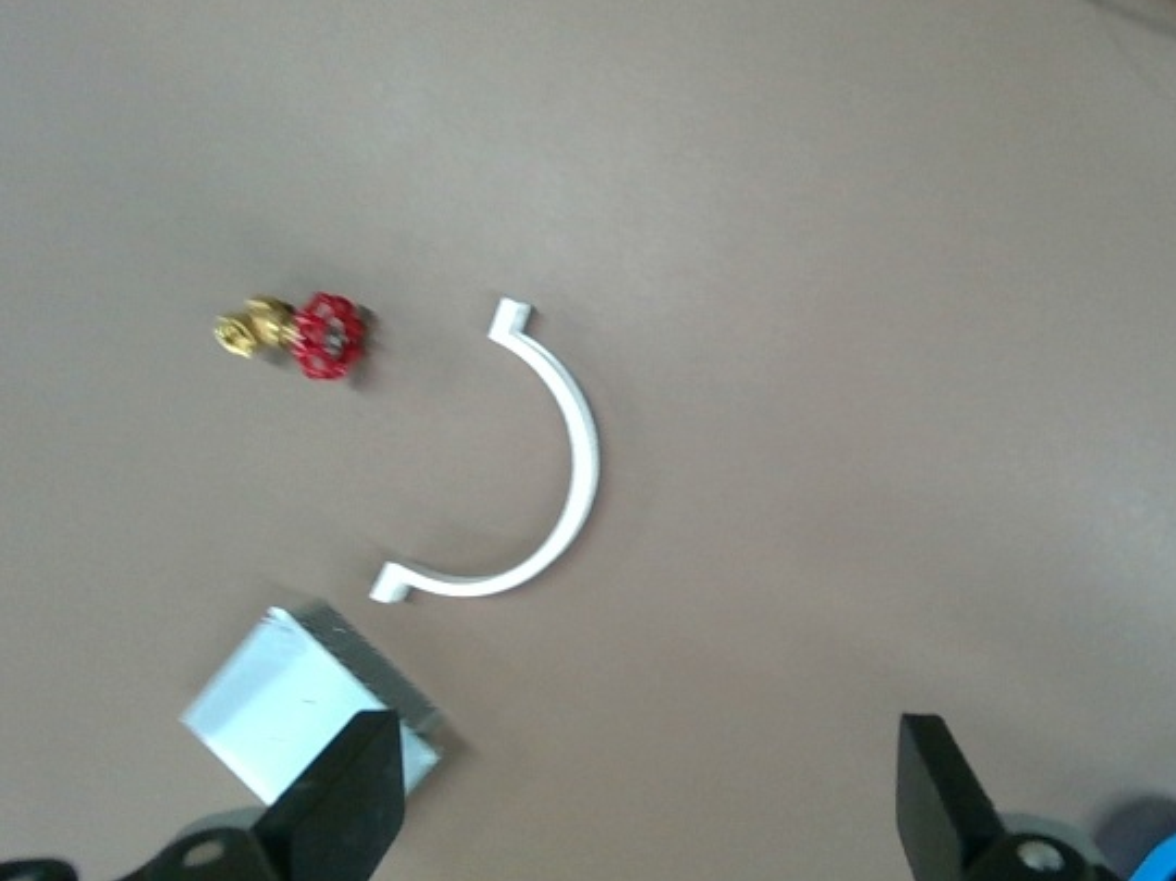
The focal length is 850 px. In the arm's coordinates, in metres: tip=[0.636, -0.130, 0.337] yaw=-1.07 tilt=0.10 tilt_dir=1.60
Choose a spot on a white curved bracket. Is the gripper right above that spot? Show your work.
White curved bracket: pixel (398, 577)
Where the gripper would land: (738, 520)
Gap right in the picture ≈ -0.202 m
Gap up in the picture ≈ -0.031 m
Picture right, in the arm's axes = (cos(yaw), sin(yaw)) = (cos(-1.07), sin(-1.07)) = (0.480, -0.877)
Picture up, in the arm's axes = (-sin(yaw), cos(yaw)) = (0.877, 0.480)
Move = gap right · picture right + gap up · picture up = -0.202 · (0.480, -0.877) + (-0.031) · (0.877, 0.480) = (-0.124, 0.162) m
New position = tip + move = (0.636, -0.130) + (-0.124, 0.162) = (0.512, 0.032) m
Distance to move = √((-0.124)² + 0.162²) = 0.204 m
Lined up (within 0.02 m)? 0.204 ≥ 0.02, so no
